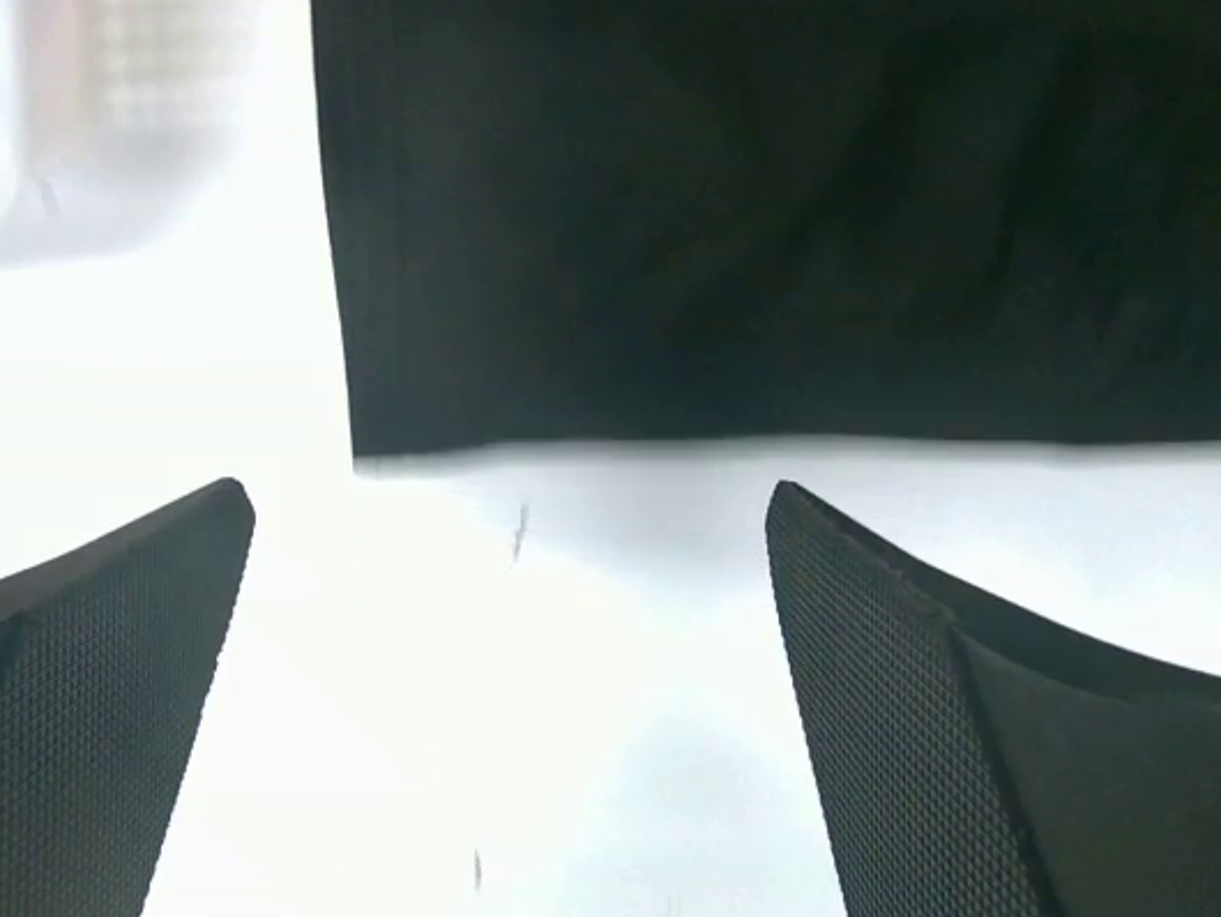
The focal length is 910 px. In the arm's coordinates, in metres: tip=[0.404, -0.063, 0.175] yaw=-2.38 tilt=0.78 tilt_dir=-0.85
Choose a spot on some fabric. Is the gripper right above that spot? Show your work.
Fabric: pixel (752, 132)
Spot straight below the gripper: (505, 394)
Gap right in the image ≈ 0.081 m
Gap up in the image ≈ 0.088 m
Image right, in the arm's axes = (cos(yaw), sin(yaw)) = (cos(-2.38), sin(-2.38)) = (-0.724, -0.690)
Image up, in the arm's axes = (-sin(yaw), cos(yaw)) = (0.690, -0.724)
Move = gap right * image right + gap up * image up = 0.081 * (-0.724, -0.690) + 0.088 * (0.690, -0.724) = (0.002, -0.120) m
Goal = tip + move = (0.404, -0.063) + (0.002, -0.120) = (0.406, -0.183) m
Length of the move = sqrt(0.002^2 + (-0.120)^2) = 0.120 m
Lined up (within 0.02 m)? 0.120 >= 0.02, so no
